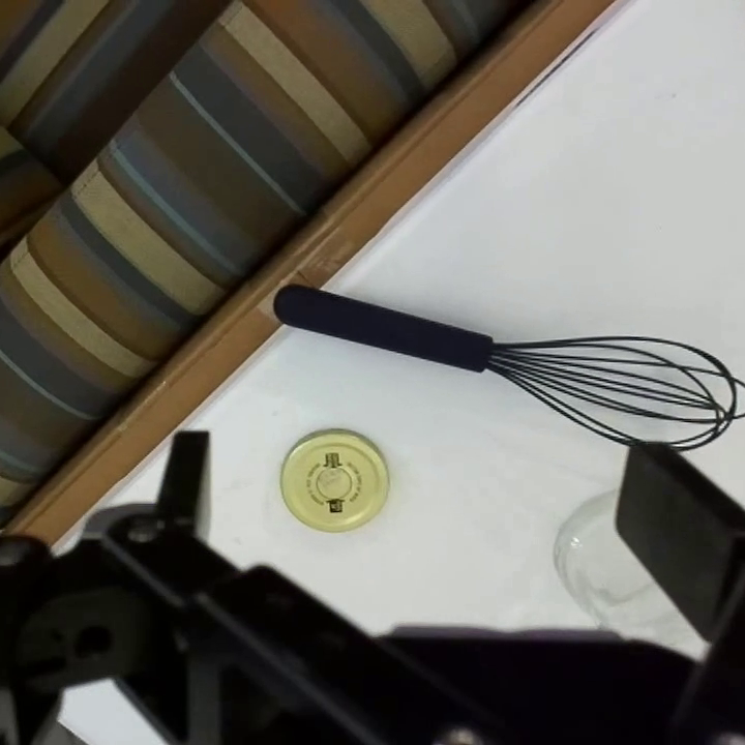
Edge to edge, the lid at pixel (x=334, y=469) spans 0.06 m.
